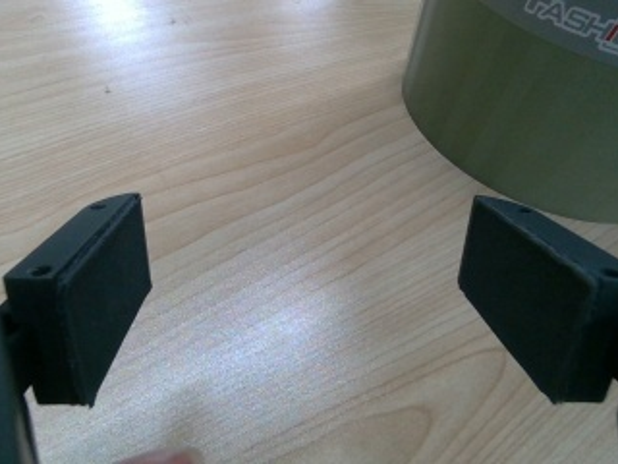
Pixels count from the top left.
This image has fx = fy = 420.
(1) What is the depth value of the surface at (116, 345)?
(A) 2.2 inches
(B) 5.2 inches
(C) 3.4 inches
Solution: (C) 3.4 inches
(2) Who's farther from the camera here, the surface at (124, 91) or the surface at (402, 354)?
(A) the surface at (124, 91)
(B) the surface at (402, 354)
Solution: (A) the surface at (124, 91)
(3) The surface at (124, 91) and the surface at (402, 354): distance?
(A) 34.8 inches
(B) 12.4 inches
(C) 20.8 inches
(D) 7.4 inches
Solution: (D) 7.4 inches
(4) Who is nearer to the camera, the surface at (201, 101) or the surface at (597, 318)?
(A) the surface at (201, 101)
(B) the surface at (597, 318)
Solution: (B) the surface at (597, 318)
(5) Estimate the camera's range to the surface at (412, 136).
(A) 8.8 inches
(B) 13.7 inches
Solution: (A) 8.8 inches
